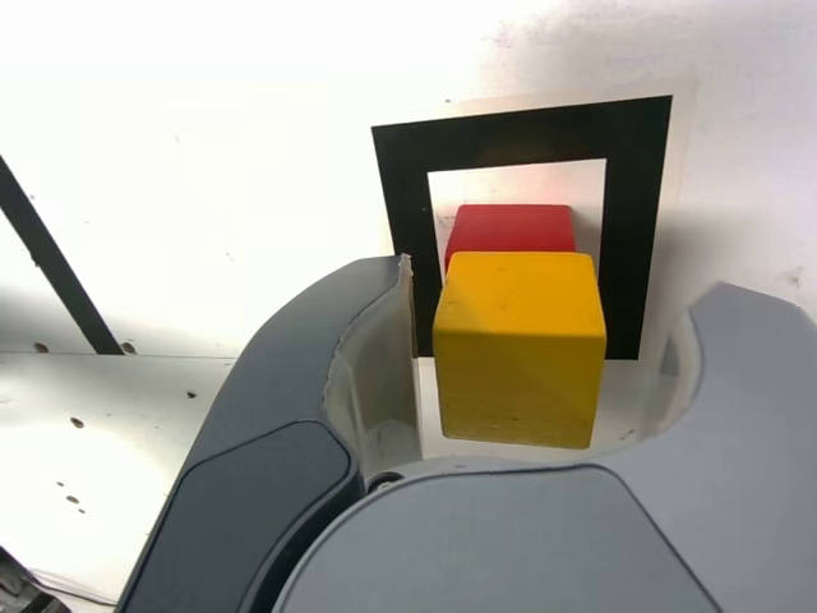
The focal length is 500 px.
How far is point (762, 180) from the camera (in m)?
0.160
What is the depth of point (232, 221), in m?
0.213
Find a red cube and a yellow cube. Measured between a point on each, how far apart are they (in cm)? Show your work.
Red cube: at (483, 226), depth ~ 17.1 cm
Yellow cube: at (520, 337), depth ~ 11.8 cm
Offset across the image ~ 3.5 cm
Depth offset = 17.1 - 11.8 = 5.3 cm
Distance = sqrt(offset across the image**2 + depth offset**2) = sqrt(3.5**2 + 5.3**2) = 6.4 cm
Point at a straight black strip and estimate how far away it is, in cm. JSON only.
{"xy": [69, 281], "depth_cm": 25.5}
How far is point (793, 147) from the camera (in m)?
0.153
